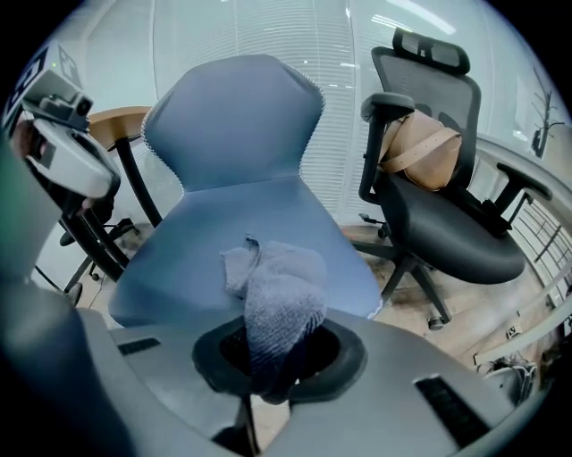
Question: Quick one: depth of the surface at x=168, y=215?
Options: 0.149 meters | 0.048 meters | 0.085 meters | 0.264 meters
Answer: 0.264 meters

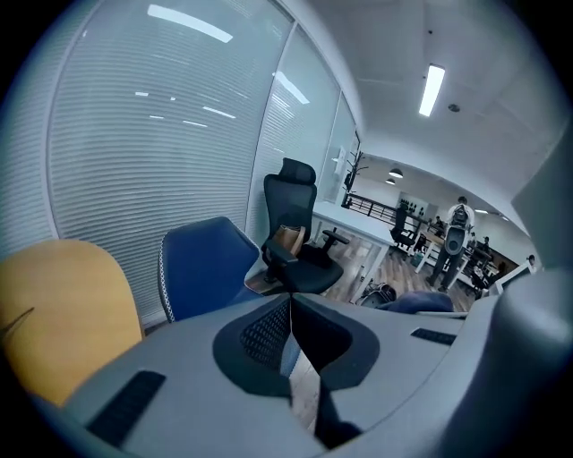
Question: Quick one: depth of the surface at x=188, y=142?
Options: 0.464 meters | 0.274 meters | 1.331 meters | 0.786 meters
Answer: 0.464 meters

